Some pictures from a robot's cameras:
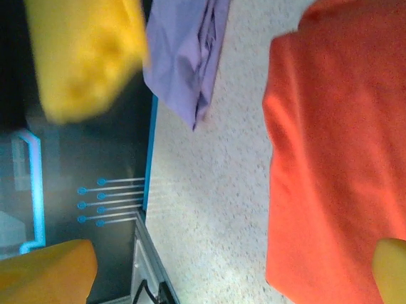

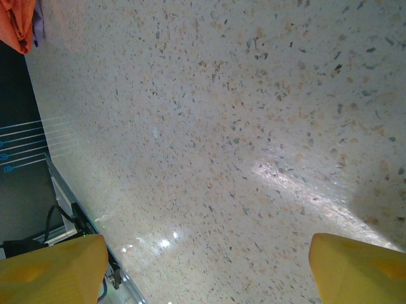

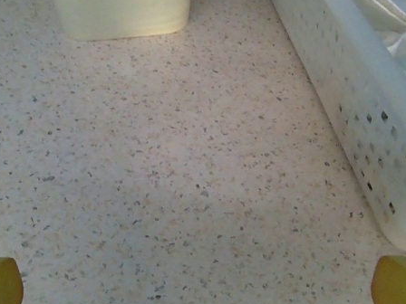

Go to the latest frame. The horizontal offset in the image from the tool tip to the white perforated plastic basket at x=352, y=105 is 93mm right.
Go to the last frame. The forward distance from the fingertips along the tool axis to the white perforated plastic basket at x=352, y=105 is 129mm.
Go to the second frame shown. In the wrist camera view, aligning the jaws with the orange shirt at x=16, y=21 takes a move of 235mm left and 85mm up.
